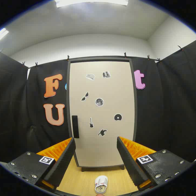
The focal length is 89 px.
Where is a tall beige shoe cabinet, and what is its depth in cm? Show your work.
Position in the image: (101, 114)
Edge pixels: (69, 113), (136, 112)
Size in the image = √((136 − 69)² + (113 − 112)²) = 67 px
Real size ≈ 33.9 cm
Distance = focal length × real size ÷ size in the image = 89 × 33.9 ÷ 67 = 45.0 cm
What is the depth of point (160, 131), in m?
0.986
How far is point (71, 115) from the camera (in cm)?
42.8
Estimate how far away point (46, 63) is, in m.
0.999
